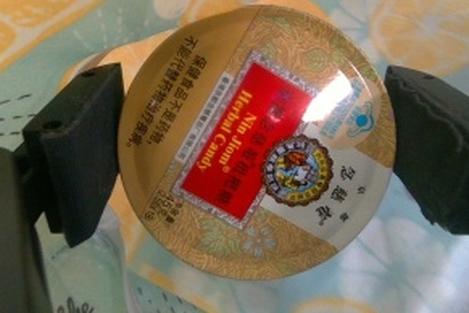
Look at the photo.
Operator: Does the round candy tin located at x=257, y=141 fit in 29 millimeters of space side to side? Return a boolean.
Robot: False
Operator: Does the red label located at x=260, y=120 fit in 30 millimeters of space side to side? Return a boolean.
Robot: True
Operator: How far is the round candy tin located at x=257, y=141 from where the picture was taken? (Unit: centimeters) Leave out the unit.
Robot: 8.8
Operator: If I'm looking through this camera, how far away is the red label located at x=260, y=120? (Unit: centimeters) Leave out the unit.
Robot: 8.8
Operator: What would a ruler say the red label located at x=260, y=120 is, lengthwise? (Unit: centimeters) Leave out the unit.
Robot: 3.6
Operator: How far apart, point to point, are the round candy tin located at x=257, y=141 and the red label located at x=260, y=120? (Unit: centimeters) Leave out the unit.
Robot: 0.5
